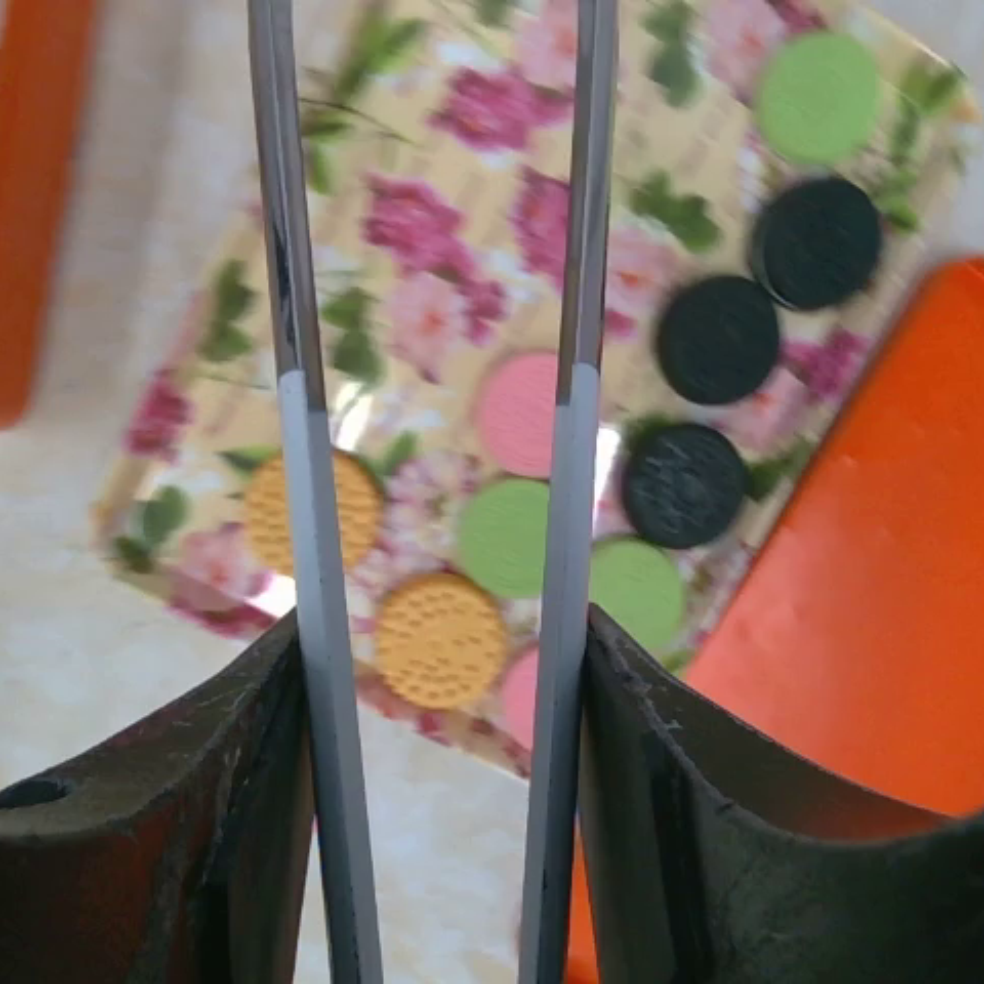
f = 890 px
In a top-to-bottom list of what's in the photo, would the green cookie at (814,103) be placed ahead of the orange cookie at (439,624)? yes
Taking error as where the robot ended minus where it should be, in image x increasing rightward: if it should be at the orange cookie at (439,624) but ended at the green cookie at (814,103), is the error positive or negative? positive
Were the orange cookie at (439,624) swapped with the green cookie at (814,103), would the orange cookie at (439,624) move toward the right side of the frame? yes
